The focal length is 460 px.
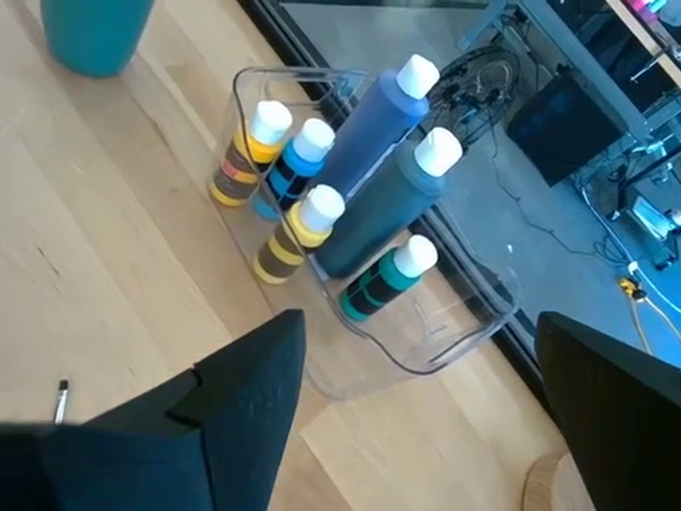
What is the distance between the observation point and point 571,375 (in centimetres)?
8.6

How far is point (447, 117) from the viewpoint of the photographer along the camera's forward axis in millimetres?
1826

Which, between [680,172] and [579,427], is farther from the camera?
[680,172]

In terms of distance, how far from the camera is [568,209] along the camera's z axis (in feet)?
8.43

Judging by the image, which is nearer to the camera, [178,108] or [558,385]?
[558,385]

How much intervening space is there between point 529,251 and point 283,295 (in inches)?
78.93

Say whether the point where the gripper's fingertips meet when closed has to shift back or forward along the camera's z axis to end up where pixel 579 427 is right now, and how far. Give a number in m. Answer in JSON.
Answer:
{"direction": "back", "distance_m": 0.024}

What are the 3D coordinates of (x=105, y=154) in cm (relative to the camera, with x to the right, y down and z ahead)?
(-18.0, -7.9, 37.2)

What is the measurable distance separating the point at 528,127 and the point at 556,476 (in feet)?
8.41

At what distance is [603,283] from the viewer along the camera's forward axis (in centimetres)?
236.3

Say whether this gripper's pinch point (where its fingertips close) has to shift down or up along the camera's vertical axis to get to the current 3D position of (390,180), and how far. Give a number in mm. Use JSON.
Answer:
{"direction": "up", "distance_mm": 71}

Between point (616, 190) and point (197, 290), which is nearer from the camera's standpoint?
point (197, 290)

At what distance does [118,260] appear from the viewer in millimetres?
337

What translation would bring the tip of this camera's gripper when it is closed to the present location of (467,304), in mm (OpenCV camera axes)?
(116, 35, 375)

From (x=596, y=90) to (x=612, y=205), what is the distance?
0.81 meters

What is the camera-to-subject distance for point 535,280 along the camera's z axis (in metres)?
2.06

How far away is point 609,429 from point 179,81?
464 millimetres

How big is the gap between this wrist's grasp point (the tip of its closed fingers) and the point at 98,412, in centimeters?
25.4

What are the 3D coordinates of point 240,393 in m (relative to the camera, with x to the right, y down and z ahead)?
(-0.015, 0.021, 0.070)

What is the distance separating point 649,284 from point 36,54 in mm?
3056

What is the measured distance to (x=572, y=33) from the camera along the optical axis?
2.45m

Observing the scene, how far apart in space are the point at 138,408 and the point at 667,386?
0.08 m

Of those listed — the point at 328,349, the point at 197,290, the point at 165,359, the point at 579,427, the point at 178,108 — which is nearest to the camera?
the point at 579,427

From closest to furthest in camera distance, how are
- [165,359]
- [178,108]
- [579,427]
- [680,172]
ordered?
1. [579,427]
2. [165,359]
3. [178,108]
4. [680,172]

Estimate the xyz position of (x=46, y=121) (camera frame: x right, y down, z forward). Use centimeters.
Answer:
(-21.8, -10.0, 36.2)

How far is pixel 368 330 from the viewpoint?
412 mm

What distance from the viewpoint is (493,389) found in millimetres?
452
